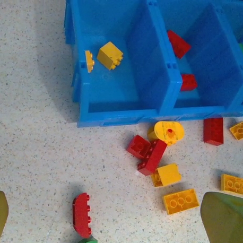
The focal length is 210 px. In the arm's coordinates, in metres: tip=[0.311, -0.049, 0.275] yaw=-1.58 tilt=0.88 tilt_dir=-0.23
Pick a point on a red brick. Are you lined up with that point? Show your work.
Red brick: at (81, 215)
Going straight down, the gripper lands at: (61, 206)
Error right in the picture ~ 0.029 m
Error up in the picture ~ -0.012 m
Picture right, in the arm's axes = (cos(yaw), sin(yaw)) = (cos(-1.58), sin(-1.58)) = (-0.009, -1.000)
Picture up, in the arm's axes = (-sin(yaw), cos(yaw)) = (1.000, -0.009)
Move = error right * picture right + error up * picture up = 0.029 * (-0.009, -1.000) + (-0.012) * (1.000, -0.009) = (-0.012, -0.029) m
Goal = tip + move = (0.311, -0.049) + (-0.012, -0.029) = (0.299, -0.078) m
Length of the move = sqrt((-0.012)**2 + (-0.029)**2) = 0.031 m
Lined up (within 0.02 m)? 0.031 >= 0.02, so no
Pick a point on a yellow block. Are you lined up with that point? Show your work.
Yellow block: at (168, 131)
Going straight down, the gripper lands at: (61, 206)
Error right in the picture ~ 0.186 m
Error up in the picture ~ 0.135 m
Picture right, in the arm's axes = (cos(yaw), sin(yaw)) = (cos(-1.58), sin(-1.58)) = (-0.009, -1.000)
Picture up, in the arm's axes = (-sin(yaw), cos(yaw)) = (1.000, -0.009)
Move = error right * picture right + error up * picture up = 0.186 * (-0.009, -1.000) + 0.135 * (1.000, -0.009) = (0.133, -0.187) m
Goal = tip + move = (0.311, -0.049) + (0.133, -0.187) = (0.444, -0.236) m
Length of the move = sqrt(0.133**2 + (-0.187)**2) = 0.229 m
Lined up (within 0.02 m)? 0.229 >= 0.02, so no
